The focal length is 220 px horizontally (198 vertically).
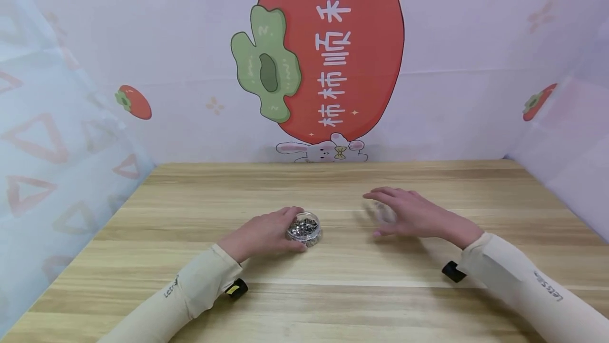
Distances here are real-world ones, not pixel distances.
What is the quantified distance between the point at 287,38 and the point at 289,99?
0.126 m

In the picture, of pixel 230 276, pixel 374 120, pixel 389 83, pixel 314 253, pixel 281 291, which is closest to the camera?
pixel 230 276

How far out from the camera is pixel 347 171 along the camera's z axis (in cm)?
60.4

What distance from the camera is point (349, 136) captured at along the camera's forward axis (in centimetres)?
55.9

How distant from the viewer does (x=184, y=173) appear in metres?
0.618

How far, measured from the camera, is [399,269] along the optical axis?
394 mm

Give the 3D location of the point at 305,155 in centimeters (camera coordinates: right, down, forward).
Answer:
(-1.4, -4.7, 61.2)

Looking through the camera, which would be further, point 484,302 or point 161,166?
point 161,166

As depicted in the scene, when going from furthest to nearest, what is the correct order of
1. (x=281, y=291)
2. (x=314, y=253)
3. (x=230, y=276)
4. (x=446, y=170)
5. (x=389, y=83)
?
1. (x=446, y=170)
2. (x=389, y=83)
3. (x=314, y=253)
4. (x=281, y=291)
5. (x=230, y=276)

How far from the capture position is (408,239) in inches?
17.03

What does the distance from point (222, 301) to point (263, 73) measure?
471 mm

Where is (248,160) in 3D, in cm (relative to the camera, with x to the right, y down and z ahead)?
(-17.3, -3.2, 62.7)

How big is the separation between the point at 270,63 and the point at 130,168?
0.494 metres

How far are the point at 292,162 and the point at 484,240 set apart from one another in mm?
463

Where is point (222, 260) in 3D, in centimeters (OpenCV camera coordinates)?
(-12.2, 13.8, 31.2)

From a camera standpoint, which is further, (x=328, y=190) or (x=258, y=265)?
(x=328, y=190)

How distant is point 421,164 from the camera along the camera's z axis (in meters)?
0.602

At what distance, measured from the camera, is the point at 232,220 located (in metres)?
0.483

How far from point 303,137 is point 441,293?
0.436m

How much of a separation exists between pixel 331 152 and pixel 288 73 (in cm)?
24.0

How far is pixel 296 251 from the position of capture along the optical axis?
41.1 cm

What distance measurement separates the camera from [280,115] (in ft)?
1.710

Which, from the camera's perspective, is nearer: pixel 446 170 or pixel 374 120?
pixel 374 120
